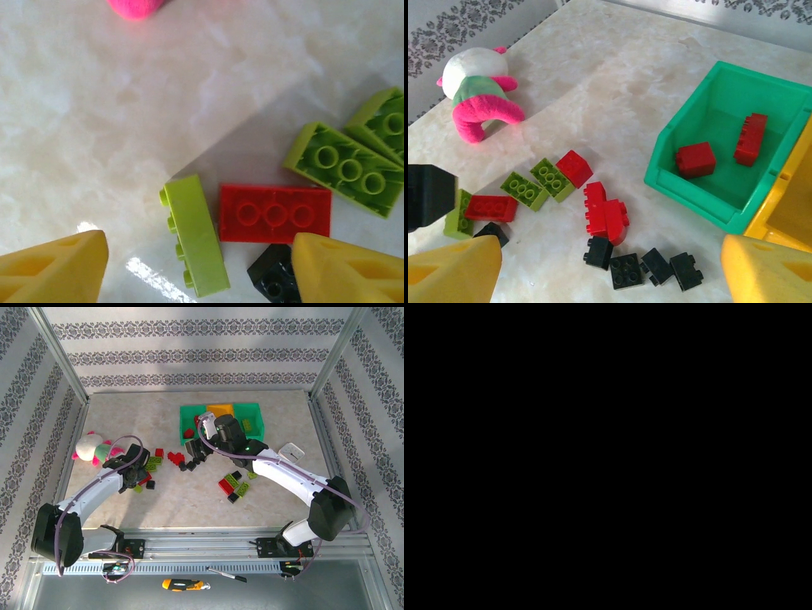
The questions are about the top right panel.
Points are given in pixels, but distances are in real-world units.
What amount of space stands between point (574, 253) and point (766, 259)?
0.272 meters

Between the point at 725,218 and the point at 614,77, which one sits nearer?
the point at 725,218

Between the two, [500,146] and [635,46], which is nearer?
[500,146]

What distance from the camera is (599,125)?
0.408m

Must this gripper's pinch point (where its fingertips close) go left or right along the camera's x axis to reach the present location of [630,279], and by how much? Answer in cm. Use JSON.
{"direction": "right", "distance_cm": 2.1}

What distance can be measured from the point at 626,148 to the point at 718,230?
0.165 meters

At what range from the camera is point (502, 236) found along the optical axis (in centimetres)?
32.9

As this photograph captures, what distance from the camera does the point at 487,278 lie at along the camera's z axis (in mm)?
85

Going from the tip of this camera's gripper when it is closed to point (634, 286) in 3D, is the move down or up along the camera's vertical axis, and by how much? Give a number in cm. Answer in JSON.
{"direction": "down", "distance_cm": 11.2}

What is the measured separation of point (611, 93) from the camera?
44.1 cm

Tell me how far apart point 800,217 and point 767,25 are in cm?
33.5

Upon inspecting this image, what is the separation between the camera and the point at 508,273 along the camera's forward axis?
31.2cm

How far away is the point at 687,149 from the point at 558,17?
50.4 centimetres

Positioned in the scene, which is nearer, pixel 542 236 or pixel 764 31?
pixel 542 236

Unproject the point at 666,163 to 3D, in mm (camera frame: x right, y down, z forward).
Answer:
(71, 11, 312)

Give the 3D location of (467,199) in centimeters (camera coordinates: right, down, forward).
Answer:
(-20.6, 6.6, 35.6)

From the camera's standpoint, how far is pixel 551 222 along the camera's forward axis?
0.337 metres

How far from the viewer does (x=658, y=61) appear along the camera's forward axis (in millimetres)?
460

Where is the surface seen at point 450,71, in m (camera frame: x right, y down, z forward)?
(-0.294, -0.152, 0.452)

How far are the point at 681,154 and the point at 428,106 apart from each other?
0.588m

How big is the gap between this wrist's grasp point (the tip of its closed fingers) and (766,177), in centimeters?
20.3

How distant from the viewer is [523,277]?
306 millimetres

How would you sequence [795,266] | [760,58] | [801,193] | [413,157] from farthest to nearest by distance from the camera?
[413,157] → [760,58] → [801,193] → [795,266]

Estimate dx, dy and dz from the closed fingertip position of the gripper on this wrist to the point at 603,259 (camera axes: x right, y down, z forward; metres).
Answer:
(-0.008, 0.079, 0.176)

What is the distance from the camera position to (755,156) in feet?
0.973

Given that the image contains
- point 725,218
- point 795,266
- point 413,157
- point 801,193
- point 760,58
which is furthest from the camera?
point 413,157

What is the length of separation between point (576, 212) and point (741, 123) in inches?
10.46
